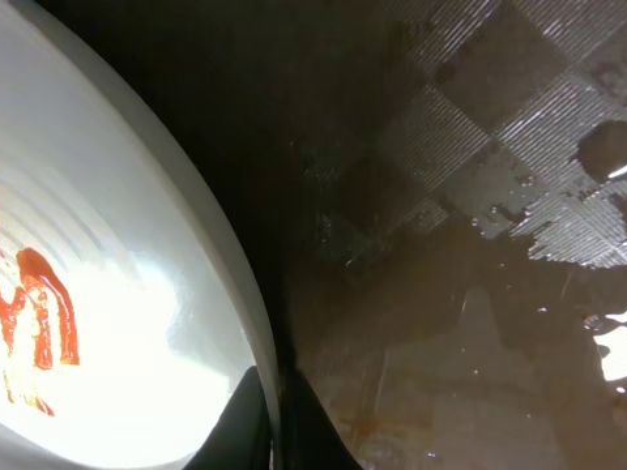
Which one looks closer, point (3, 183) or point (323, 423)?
point (323, 423)

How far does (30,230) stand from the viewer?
93 mm

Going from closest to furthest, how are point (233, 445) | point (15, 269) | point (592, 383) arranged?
point (233, 445) < point (592, 383) < point (15, 269)

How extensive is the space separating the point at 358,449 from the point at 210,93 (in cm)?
8.9

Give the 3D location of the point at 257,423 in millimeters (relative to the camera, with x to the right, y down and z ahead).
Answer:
(-9, 30, 67)

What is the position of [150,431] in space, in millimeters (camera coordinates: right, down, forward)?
(-48, 58, 120)

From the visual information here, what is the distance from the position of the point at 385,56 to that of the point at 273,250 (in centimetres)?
4.0

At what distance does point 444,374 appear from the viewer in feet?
0.287

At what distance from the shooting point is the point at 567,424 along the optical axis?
0.086 meters

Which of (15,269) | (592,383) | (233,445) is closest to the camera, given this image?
(233,445)

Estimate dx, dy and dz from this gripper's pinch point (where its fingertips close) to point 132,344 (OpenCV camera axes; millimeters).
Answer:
(-36, -7, 8)

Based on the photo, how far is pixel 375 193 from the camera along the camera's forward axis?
0.239 ft

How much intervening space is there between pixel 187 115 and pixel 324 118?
0.025 metres

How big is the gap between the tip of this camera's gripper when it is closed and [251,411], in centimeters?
2.4

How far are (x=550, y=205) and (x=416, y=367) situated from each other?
0.041 metres

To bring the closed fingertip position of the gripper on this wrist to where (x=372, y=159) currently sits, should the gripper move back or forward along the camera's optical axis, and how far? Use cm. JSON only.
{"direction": "back", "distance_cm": 2.4}

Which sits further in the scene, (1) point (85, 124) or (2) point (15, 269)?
(2) point (15, 269)

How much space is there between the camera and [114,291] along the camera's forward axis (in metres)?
0.095

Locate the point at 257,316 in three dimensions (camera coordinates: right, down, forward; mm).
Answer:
(-11, 16, 85)

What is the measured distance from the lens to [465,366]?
85 mm

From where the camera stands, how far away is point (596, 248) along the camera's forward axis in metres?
0.069

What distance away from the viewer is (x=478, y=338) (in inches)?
3.21

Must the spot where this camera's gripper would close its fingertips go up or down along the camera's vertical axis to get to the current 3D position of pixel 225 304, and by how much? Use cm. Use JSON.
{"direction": "up", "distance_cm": 2.0}

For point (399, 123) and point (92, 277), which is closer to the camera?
point (399, 123)

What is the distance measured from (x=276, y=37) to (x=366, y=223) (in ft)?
0.112

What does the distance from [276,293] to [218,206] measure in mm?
22

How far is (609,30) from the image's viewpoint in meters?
0.056
